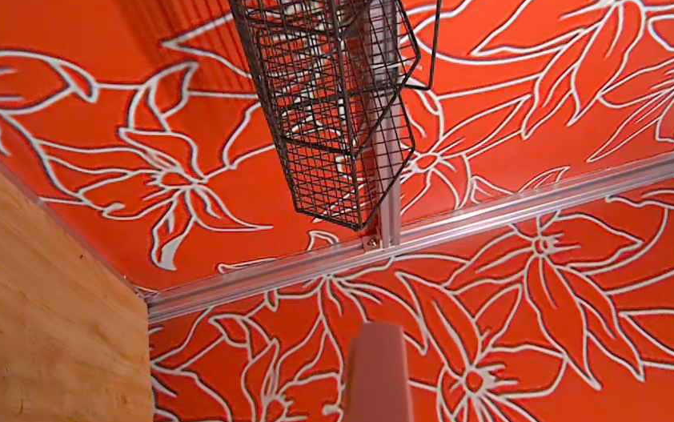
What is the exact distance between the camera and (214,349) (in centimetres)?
86.3

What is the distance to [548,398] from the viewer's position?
0.770m

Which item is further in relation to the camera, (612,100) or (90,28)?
(612,100)

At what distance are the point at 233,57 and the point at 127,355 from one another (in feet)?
1.303

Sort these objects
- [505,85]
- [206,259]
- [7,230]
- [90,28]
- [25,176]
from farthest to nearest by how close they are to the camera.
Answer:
[206,259]
[505,85]
[25,176]
[7,230]
[90,28]

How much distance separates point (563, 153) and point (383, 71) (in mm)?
418

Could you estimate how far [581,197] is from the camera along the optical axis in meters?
0.903

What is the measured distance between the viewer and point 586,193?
0.902 metres

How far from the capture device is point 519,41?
1.937 feet

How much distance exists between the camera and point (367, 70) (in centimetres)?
53.7

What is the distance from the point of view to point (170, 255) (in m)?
0.799

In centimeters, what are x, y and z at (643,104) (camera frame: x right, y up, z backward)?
(43.9, 14.2, -75.2)

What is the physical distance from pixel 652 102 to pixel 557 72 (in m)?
0.208

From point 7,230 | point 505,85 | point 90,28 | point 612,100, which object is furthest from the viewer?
point 612,100

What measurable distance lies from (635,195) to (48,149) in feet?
2.874

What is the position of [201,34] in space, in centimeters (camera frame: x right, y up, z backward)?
(-12.3, 15.2, -50.2)

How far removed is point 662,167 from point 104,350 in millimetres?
899

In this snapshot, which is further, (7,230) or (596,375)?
(596,375)

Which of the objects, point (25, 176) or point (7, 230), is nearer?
point (7, 230)

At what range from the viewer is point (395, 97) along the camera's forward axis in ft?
1.826

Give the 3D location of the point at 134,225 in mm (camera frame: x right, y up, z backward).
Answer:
(-260, -17, -712)

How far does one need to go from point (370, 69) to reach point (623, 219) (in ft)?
1.928

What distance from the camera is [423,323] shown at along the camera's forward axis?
844 mm
